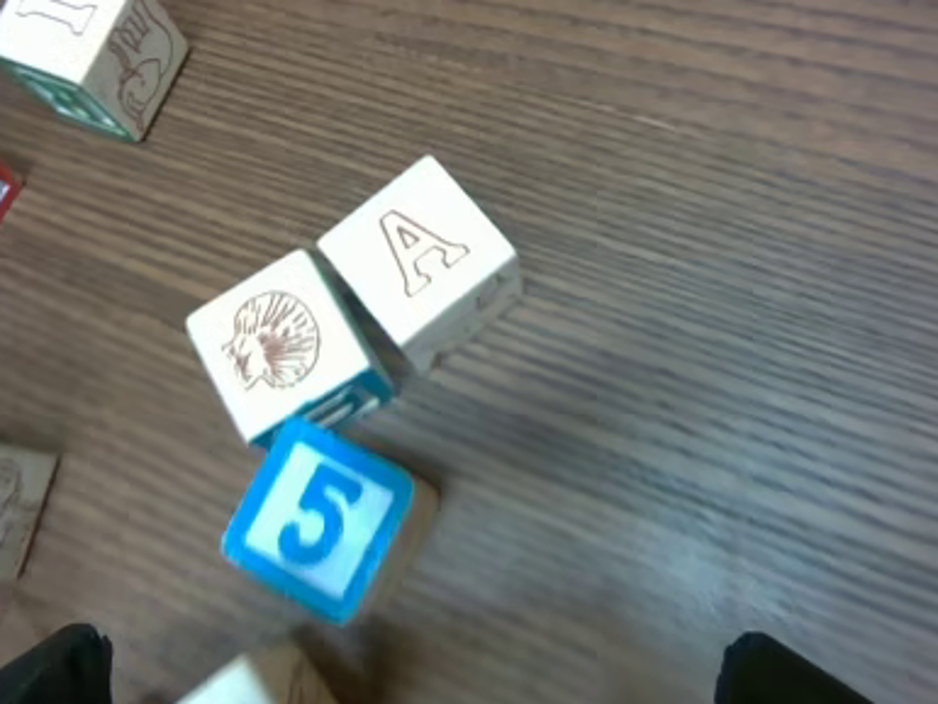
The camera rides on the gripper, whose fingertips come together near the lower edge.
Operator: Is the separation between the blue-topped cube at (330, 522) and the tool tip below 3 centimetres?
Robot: no
